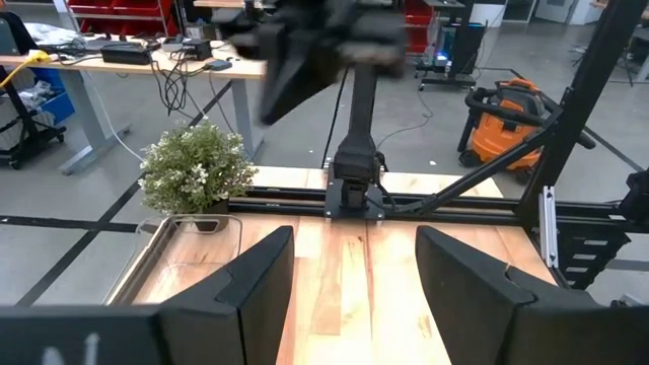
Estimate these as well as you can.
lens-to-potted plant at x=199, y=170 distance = 21.2 in.
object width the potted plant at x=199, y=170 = 7.6 in.
